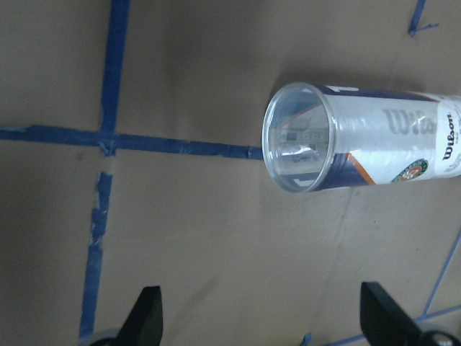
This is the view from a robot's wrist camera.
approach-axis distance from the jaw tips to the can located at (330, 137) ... 4.5 centimetres
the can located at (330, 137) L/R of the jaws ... right
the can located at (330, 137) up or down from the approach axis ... up
